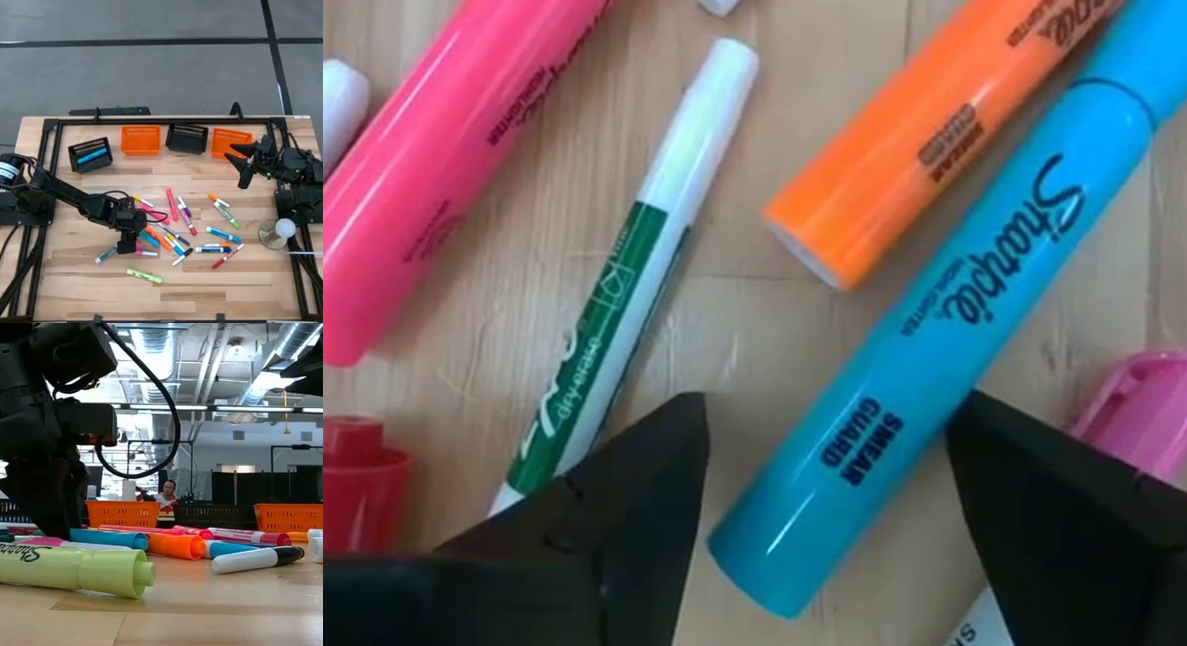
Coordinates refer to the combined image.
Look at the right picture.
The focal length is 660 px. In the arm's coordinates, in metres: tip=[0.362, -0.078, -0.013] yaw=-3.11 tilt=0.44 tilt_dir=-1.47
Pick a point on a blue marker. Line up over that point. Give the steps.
Blue marker: at (992, 285)
Spot straight below the gripper: (833, 425)
Gap right in the picture ~ 0.023 m
Gap up in the picture ~ 0.021 m
Picture right, in the arm's axes = (cos(yaw), sin(yaw)) = (cos(-3.11), sin(-3.11)) = (-1.000, -0.032)
Picture up, in the arm's axes = (-sin(yaw), cos(yaw)) = (0.032, -1.000)
Move = gap right * picture right + gap up * picture up = 0.023 * (-1.000, -0.032) + 0.021 * (0.032, -1.000) = (-0.022, -0.022) m
Goal = tip + move = (0.362, -0.078) + (-0.022, -0.022) = (0.340, -0.100) m
Length of the move = sqrt((-0.022)**2 + (-0.022)**2) = 0.031 m
Lined up before the move (within 0.02 m)? 0.031 >= 0.02, so no
